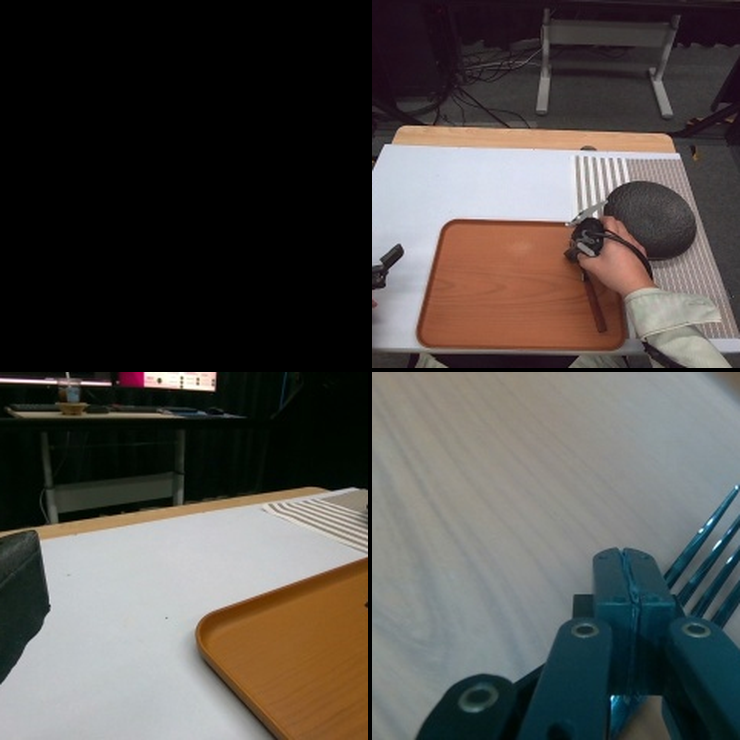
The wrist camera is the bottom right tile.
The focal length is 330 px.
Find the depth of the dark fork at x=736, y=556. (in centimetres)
10.6 centimetres
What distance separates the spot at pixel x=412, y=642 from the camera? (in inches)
5.0 inches
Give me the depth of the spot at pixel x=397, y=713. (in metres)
0.122 metres
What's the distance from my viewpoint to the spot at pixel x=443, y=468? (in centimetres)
14.0 centimetres
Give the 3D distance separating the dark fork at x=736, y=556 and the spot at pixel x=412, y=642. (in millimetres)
118 millimetres
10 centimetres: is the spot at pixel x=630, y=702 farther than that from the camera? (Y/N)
N
